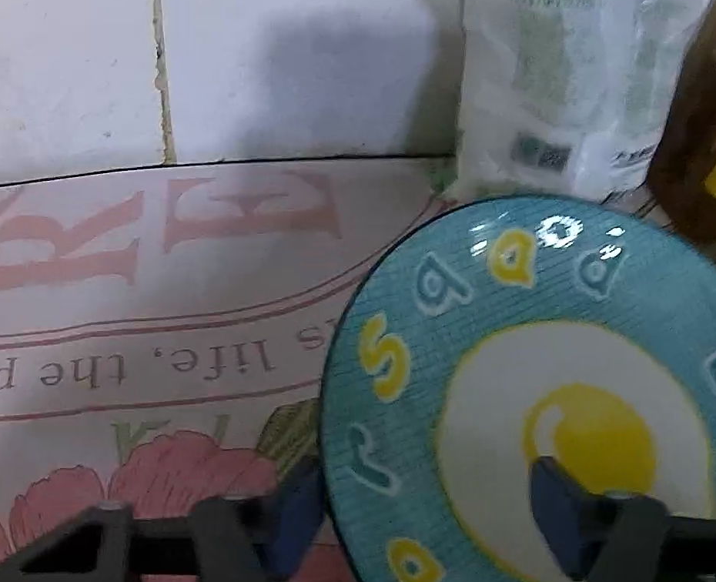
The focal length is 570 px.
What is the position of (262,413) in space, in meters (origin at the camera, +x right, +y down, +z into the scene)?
(-0.033, 0.041, 0.192)

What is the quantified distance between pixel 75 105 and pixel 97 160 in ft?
0.11

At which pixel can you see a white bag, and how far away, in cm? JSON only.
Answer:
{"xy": [564, 52], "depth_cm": 19.2}

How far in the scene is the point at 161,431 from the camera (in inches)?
7.23

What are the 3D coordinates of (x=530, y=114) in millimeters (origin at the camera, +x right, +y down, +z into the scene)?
(66, -71, 213)

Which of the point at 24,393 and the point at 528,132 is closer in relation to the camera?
the point at 24,393

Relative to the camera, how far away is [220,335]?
0.682 ft

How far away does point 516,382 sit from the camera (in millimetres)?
202

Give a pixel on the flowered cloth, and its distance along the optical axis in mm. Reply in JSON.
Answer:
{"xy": [33, 322], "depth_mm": 200}

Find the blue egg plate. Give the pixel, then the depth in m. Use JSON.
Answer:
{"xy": [580, 414], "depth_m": 0.197}

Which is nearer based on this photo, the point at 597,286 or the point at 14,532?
the point at 14,532

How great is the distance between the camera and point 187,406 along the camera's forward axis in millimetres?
190

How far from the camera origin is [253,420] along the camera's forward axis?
191mm

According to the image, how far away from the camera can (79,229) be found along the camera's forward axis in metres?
0.23

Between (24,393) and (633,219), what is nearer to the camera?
(24,393)

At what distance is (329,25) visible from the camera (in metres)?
0.22

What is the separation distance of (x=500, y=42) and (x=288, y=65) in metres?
0.09

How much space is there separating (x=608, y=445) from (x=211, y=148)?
0.701 feet

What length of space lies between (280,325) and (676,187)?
0.717 feet

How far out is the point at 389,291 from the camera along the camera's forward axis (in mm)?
193
